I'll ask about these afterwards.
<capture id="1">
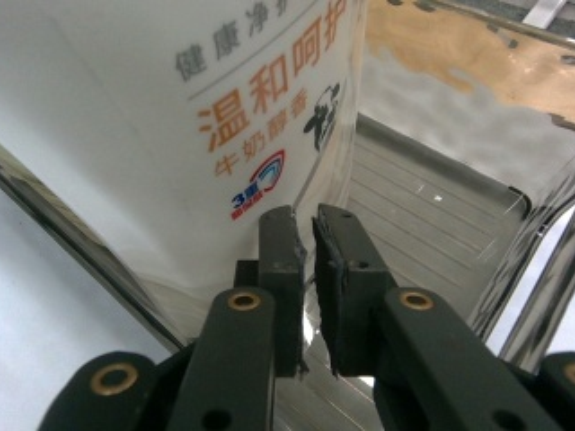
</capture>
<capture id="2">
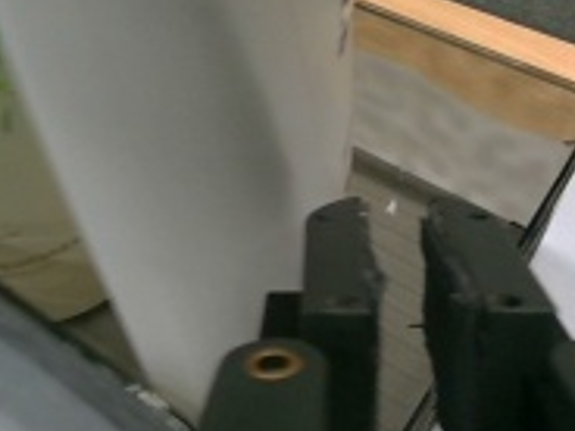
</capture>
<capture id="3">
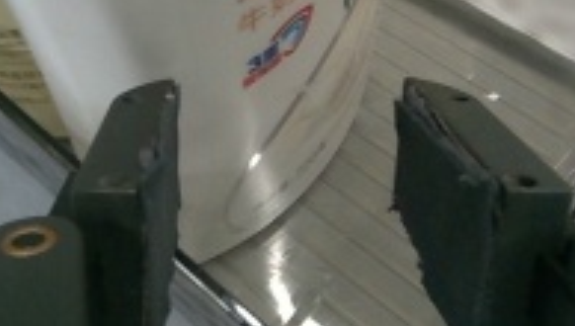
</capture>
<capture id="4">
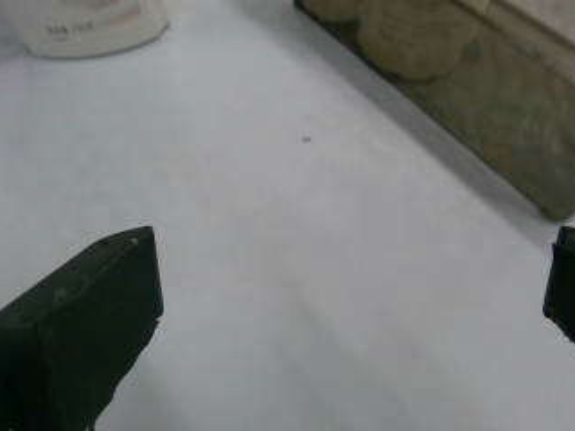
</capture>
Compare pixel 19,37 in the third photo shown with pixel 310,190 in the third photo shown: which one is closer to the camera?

Closer: pixel 19,37 in the third photo shown

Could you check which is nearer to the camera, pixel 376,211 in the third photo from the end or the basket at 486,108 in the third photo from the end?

The basket at 486,108 in the third photo from the end is closest.

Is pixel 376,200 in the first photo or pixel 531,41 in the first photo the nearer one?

Pixel 531,41 in the first photo is closer.

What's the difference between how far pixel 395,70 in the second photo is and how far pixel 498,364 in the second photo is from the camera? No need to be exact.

18 cm.

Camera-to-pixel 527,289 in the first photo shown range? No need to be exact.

I'd say 17 cm.

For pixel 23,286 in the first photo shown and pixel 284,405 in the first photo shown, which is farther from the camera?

Farther: pixel 23,286 in the first photo shown

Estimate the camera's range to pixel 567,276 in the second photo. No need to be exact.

Roughly 25 cm.

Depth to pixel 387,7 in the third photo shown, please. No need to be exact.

Pixel 387,7 in the third photo shown sits about 24 cm away.

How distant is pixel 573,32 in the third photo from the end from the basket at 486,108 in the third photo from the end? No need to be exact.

About 122 cm apart.

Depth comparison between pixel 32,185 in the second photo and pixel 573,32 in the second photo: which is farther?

Pixel 573,32 in the second photo is further away.

